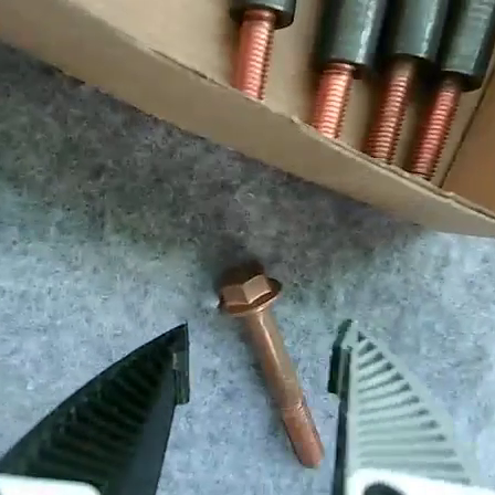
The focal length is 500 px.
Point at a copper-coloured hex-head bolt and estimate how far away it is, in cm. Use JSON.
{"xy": [248, 295], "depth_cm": 14.1}
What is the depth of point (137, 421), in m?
0.096
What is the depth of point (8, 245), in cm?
13.1
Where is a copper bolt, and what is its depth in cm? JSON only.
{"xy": [338, 76], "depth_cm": 13.8}
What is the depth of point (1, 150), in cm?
12.6
